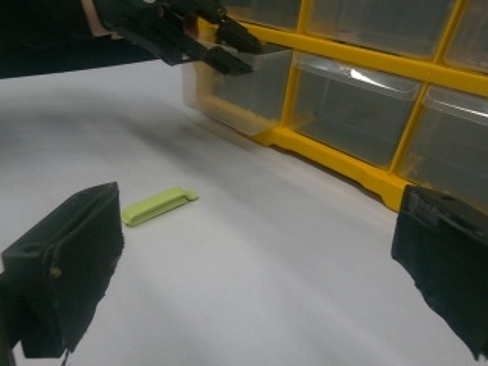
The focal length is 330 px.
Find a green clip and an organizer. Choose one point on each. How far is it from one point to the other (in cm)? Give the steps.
Green clip: pixel (142, 211), depth ~ 25.1 cm
Organizer: pixel (391, 26), depth ~ 25.5 cm
Difference across the image ~ 23.8 cm
Depth difference = 25.5 - 25.1 = 0.4 cm
Straight-line distance = sqrt(difference across the image**2 + depth difference**2) = sqrt(23.8**2 + 0.4**2) = 23.8 cm
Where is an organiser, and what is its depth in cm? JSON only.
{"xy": [476, 153], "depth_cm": 24.1}
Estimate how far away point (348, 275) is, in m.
0.22
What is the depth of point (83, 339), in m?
0.17
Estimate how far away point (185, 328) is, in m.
0.18
